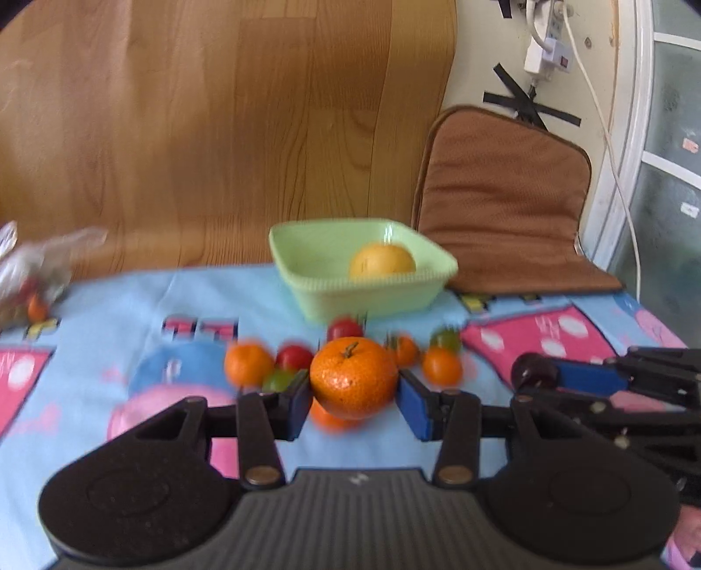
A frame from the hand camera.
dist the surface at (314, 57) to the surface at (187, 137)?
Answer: Around 18.4 centimeters.
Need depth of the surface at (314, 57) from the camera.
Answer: Roughly 30.3 centimeters from the viewpoint.
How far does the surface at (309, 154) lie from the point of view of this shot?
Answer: Approximately 39.3 centimeters.
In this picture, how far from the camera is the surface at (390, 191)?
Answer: About 45.1 centimeters.
